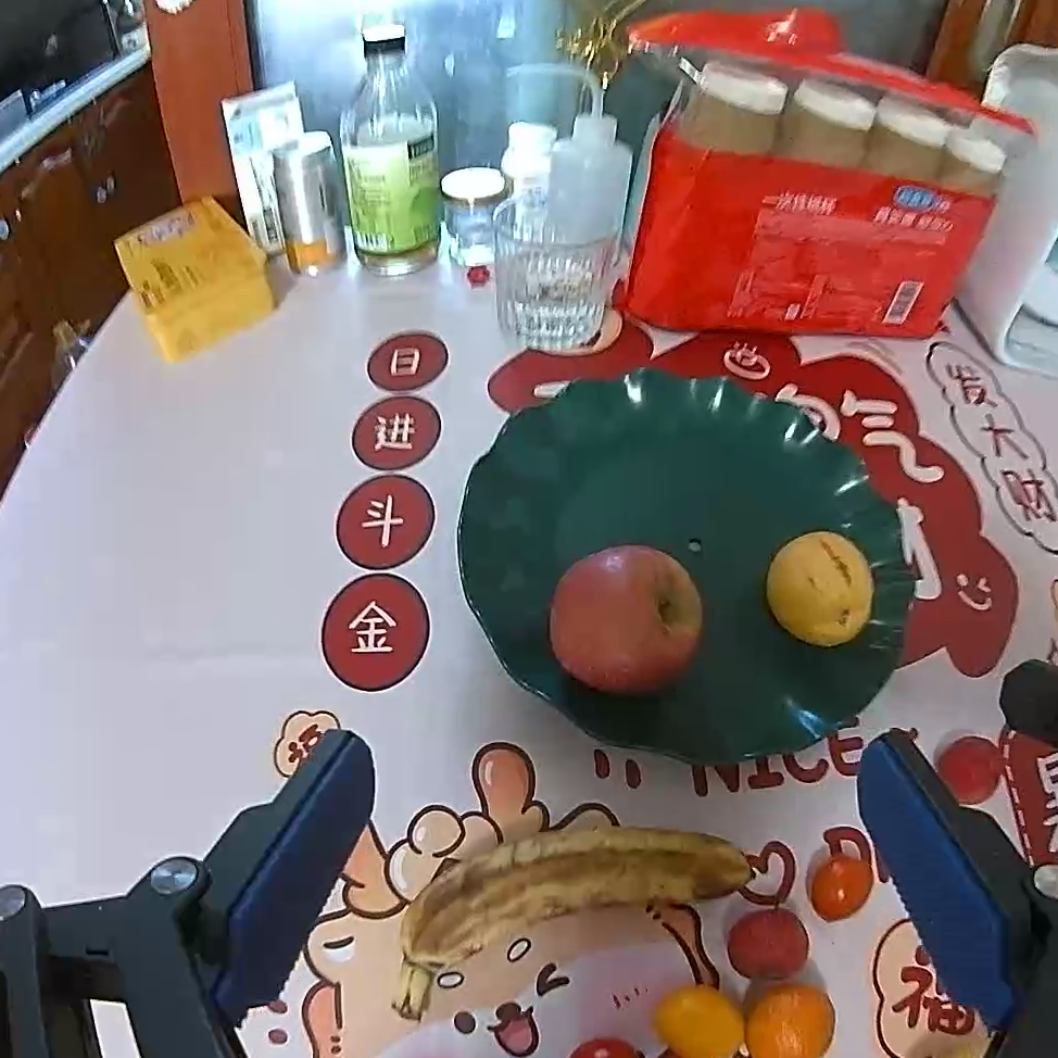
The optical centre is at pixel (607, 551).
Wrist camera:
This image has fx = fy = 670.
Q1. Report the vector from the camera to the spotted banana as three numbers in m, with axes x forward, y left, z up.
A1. [0.232, 0.015, -0.122]

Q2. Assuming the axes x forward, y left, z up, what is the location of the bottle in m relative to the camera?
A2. [0.399, 0.154, 0.284]

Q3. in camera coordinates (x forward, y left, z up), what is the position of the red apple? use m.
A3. [0.268, -0.007, -0.025]

